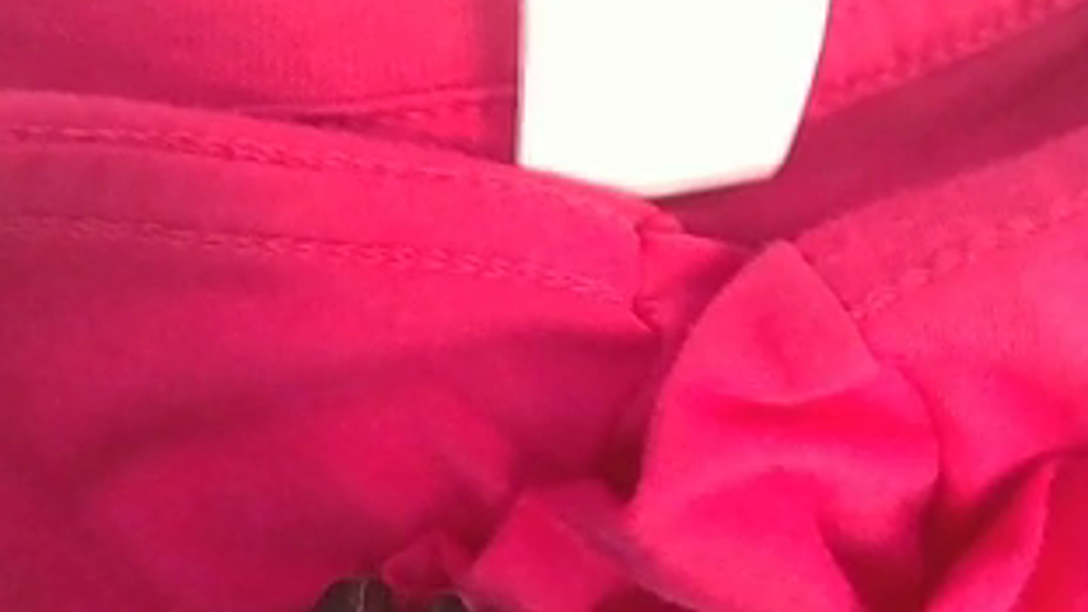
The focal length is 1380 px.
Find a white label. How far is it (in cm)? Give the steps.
Pixel: (669, 57)
Edge pixels: (523, 68), (813, 68)
Size in pixels = 813 - 523 = 290 px
True size ~ 2.8 cm
Depth = focal length * true size / size in pixels = 1380 * 2.8 / 290 = 13.3 cm
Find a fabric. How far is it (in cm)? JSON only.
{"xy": [1030, 470], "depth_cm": 13.8}
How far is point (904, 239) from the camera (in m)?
0.122
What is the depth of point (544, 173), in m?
0.132
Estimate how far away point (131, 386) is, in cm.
13.3
